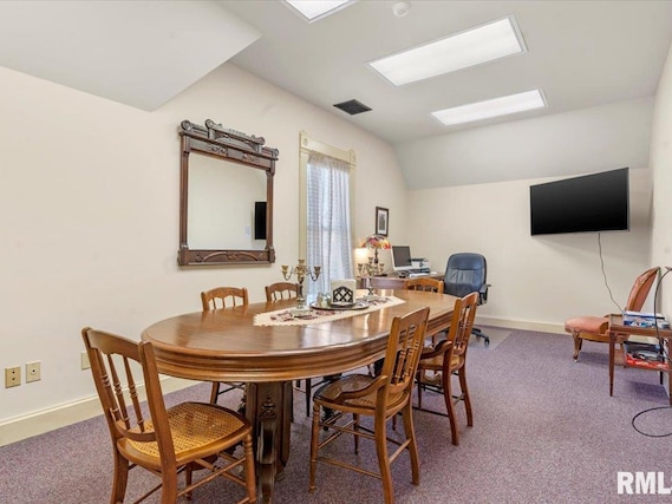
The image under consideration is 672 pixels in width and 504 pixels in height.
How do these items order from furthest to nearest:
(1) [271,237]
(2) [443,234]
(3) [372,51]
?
(2) [443,234]
(1) [271,237]
(3) [372,51]

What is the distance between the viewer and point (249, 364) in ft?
4.36

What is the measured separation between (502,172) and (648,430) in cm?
380

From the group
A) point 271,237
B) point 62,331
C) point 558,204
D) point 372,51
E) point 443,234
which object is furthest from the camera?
point 443,234

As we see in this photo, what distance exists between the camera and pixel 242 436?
1.42 meters

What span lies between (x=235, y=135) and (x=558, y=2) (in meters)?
2.59

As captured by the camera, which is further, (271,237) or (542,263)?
(542,263)

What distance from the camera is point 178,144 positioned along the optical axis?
2994 millimetres

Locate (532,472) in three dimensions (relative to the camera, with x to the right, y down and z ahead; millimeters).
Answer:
(984, 1109, 1898)

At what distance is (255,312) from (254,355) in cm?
89

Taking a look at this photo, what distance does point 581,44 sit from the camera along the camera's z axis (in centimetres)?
301

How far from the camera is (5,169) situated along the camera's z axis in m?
2.16

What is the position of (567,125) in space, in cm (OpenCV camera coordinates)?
(278, -152, 455)

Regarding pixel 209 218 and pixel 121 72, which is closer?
pixel 121 72

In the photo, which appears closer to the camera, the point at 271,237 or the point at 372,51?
the point at 372,51

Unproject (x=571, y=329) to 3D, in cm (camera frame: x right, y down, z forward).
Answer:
(237, 79, 381)

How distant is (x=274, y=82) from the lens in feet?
12.3

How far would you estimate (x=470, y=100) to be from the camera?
161 inches

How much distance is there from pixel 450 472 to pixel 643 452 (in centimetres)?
115

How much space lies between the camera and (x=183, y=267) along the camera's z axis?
10.00 ft

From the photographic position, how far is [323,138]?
4.45m

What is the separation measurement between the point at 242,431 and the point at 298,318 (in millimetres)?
674

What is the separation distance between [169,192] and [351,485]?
7.86 feet
